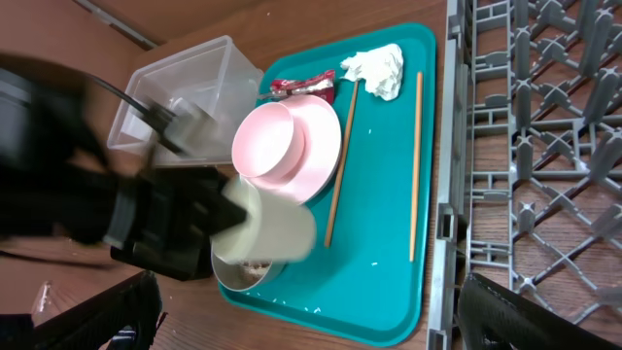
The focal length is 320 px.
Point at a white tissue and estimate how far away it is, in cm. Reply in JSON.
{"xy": [376, 64], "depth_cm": 41.4}
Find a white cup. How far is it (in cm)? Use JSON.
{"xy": [273, 237], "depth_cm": 29.8}
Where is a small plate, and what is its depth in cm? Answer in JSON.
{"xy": [303, 183], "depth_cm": 44.8}
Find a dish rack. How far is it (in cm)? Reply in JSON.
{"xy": [530, 190], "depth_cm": 30.5}
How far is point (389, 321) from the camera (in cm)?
33.8
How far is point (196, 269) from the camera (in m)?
0.495
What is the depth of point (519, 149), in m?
0.249
